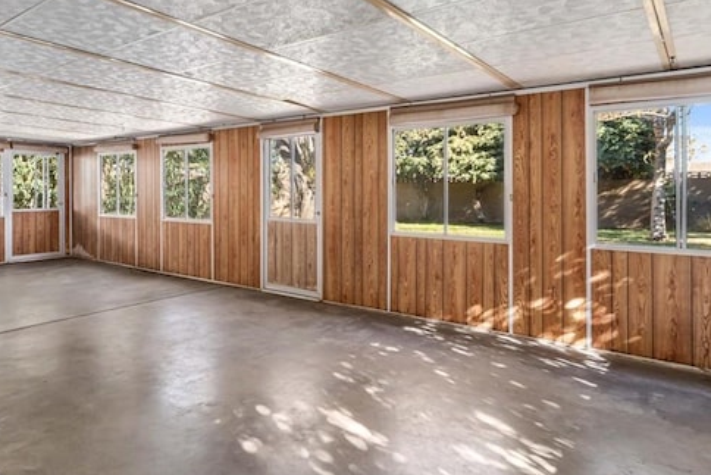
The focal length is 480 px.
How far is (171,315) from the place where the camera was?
5249 millimetres

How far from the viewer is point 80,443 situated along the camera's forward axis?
2.56 metres

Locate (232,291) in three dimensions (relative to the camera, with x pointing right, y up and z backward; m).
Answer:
(-1.72, -0.75, -6.58)

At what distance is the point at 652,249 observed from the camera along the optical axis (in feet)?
13.5

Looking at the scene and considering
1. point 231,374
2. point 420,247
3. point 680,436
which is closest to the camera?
point 680,436

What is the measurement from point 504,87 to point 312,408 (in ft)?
10.8

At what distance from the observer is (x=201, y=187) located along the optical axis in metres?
7.37

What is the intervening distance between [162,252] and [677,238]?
23.2 ft

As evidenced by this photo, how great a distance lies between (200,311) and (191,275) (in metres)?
2.23

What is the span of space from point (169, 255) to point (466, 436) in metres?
6.32

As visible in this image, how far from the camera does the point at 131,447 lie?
2.54m

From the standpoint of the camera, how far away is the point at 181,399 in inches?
124

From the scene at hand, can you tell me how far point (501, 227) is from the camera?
16.2ft

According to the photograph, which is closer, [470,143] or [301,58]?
[301,58]

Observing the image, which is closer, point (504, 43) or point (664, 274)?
point (504, 43)

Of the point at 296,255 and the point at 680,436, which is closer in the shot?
the point at 680,436

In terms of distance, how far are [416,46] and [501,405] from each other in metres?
2.41

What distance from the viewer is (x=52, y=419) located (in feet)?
9.20

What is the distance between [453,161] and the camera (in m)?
5.45

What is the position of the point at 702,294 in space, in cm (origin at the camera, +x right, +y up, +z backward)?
(272, -44, -396)

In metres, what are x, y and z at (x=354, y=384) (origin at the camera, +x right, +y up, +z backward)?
(-0.01, -1.05, -3.48)

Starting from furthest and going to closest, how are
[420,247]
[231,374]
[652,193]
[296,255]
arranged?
[296,255] > [420,247] > [652,193] > [231,374]

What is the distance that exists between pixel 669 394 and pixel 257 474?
112 inches
